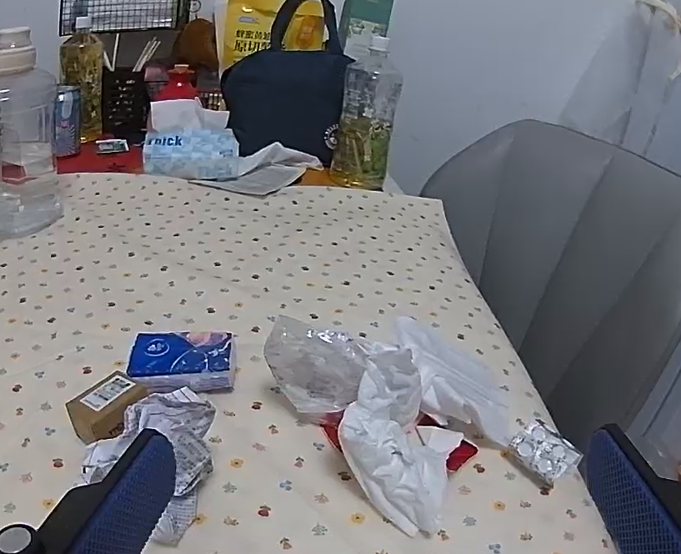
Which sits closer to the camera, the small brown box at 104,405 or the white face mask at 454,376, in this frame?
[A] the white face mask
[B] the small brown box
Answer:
B
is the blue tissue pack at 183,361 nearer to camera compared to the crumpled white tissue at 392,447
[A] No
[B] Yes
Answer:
A
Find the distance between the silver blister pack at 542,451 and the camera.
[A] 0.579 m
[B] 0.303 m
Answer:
B
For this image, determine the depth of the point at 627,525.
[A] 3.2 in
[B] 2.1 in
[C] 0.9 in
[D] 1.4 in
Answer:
A
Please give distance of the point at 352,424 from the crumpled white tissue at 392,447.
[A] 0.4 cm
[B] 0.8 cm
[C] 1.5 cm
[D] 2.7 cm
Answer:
D
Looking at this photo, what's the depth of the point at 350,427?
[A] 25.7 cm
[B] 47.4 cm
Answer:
A
